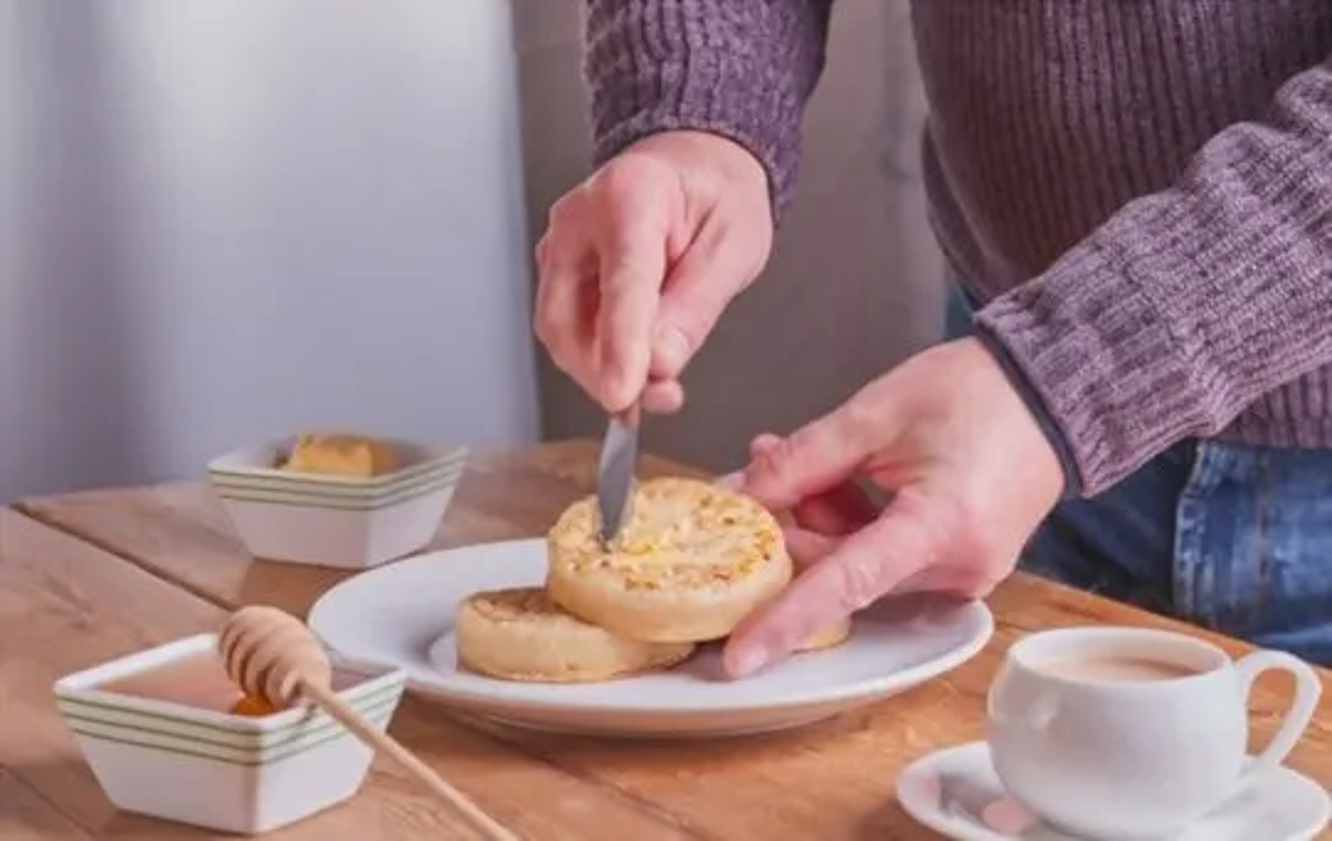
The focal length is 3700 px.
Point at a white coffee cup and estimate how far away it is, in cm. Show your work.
Location: (1133, 728)
Opposite edges: (990, 736), (1311, 716)
Size in the image = sqrt((1311 - 990)^2 + (736 - 716)^2) = 322 px
True size: about 10.8 cm
Distance from the camera = focal length * true size / size in the image = 3700 * 10.8 / 322 = 124.1 cm
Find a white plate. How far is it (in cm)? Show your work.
Location: (652, 699)
Opposite edges: (312, 625), (973, 654)
Size in the image = sqrt((973 - 312)^2 + (654 - 625)^2) = 662 px
True size: about 25.4 cm
Distance from the camera = focal length * true size / size in the image = 3700 * 25.4 / 662 = 142.0 cm
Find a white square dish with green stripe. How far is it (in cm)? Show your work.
Location: (220, 746)
Opposite edges: (75, 736), (371, 755)
Size in the image = sqrt((371 - 75)^2 + (755 - 736)^2) = 297 px
True size: about 10.3 cm
Distance from the camera = focal length * true size / size in the image = 3700 * 10.3 / 297 = 128.3 cm
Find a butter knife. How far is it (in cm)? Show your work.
Location: (617, 472)
Opposite edges: (608, 546), (630, 408)
Size in the image = sqrt((630 - 608)^2 + (546 - 408)^2) = 140 px
True size: about 5.6 cm
Distance from the camera = focal length * true size / size in the image = 3700 * 5.6 / 140 = 148.0 cm
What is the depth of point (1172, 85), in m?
1.665
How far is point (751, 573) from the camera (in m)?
1.409
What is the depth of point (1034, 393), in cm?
144.3
